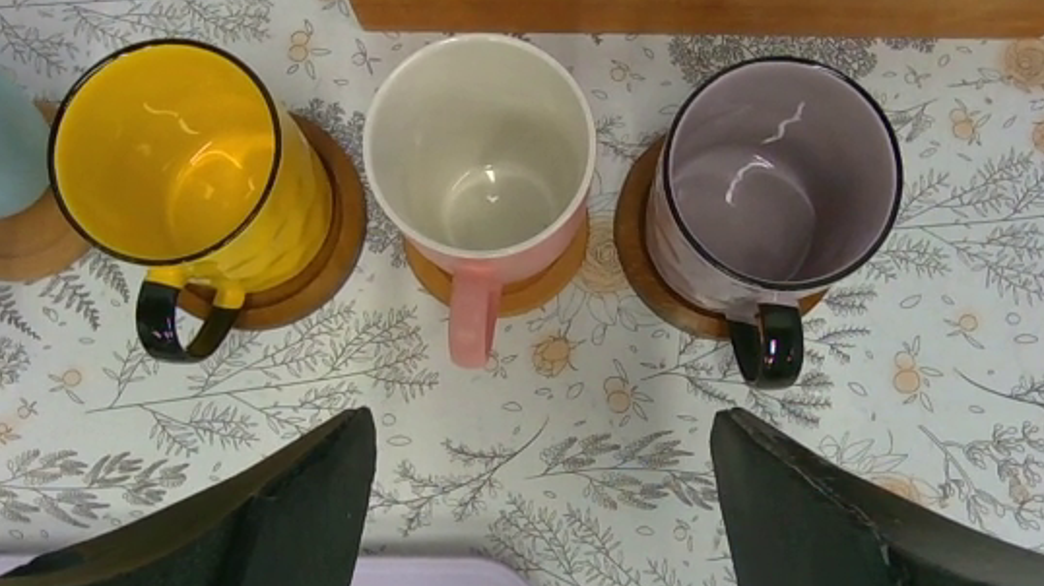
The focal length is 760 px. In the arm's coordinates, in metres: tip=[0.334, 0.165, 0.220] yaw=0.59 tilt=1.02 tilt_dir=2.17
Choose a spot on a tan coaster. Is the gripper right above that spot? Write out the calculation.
Tan coaster: at (0, 243)
Where the gripper would land: (556, 436)
Error right in the picture ≈ -0.271 m
Error up in the picture ≈ 0.092 m
Picture right, in the arm's axes = (cos(yaw), sin(yaw)) = (cos(0.59), sin(0.59)) = (0.831, 0.556)
Picture up, in the arm's axes = (-sin(yaw), cos(yaw)) = (-0.556, 0.831)
Move = error right × picture right + error up × picture up = -0.271 × (0.831, 0.556) + 0.092 × (-0.556, 0.831) = (-0.276, -0.074) m
New position = tip + move = (0.334, 0.165) + (-0.276, -0.074) = (0.058, 0.091) m
Distance to move = √((-0.276)² + (-0.074)²) = 0.286 m
Lined up (within 0.02 m)? 0.286 ≥ 0.02, so no
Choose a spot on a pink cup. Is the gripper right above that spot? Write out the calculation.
Pink cup: at (482, 150)
Where the gripper would land: (556, 436)
Error right in the picture ≈ -0.034 m
Error up in the picture ≈ 0.130 m
Picture right, in the arm's axes = (cos(yaw), sin(yaw)) = (cos(0.59), sin(0.59)) = (0.831, 0.556)
Picture up, in the arm's axes = (-sin(yaw), cos(yaw)) = (-0.556, 0.831)
Move = error right × picture right + error up × picture up = -0.034 × (0.831, 0.556) + 0.130 × (-0.556, 0.831) = (-0.101, 0.089) m
New position = tip + move = (0.334, 0.165) + (-0.101, 0.089) = (0.233, 0.254) m
Distance to move = √((-0.101)² + 0.089²) = 0.135 m
Lined up (within 0.02 m)? 0.135 ≥ 0.02, so no
